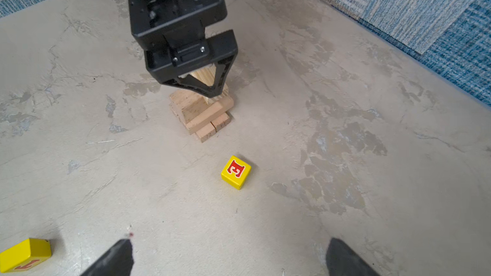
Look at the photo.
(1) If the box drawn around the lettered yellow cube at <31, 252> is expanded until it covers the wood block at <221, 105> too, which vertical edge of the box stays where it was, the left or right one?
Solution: left
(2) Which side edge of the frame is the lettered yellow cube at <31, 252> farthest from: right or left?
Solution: right
